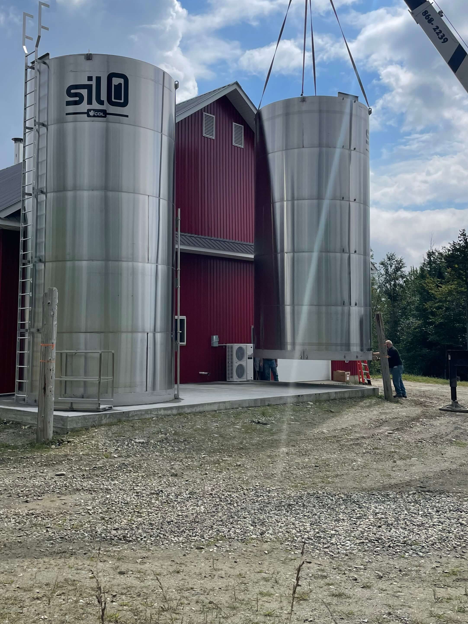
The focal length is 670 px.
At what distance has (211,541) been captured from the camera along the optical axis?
271 inches

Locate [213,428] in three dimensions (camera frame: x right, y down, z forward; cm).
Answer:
(-40, 228, 1339)

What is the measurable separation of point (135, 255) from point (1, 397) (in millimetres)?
5148

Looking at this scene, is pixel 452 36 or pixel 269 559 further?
pixel 452 36

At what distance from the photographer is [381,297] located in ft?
240

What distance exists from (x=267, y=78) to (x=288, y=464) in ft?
44.8

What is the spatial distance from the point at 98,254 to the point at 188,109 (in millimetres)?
8797

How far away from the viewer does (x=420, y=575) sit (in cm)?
598

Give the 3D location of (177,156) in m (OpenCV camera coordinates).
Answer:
(-1.79, -4.93, 20.86)

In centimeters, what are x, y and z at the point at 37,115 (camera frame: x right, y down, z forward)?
(-442, -440, 1461)

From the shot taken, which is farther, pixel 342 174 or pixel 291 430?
pixel 342 174

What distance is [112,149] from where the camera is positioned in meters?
14.3

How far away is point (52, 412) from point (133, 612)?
7.33 meters

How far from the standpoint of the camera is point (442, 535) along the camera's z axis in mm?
7186

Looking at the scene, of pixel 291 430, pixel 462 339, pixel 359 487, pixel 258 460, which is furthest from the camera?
pixel 462 339

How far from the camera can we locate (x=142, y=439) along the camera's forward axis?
11868mm

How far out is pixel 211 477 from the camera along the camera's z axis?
978 cm

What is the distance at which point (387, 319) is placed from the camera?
233 ft

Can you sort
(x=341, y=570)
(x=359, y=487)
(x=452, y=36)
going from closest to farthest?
(x=341, y=570)
(x=359, y=487)
(x=452, y=36)

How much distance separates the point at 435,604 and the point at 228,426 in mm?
8525

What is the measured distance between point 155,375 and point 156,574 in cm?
917

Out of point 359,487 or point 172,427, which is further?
point 172,427

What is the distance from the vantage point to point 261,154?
65.8 feet
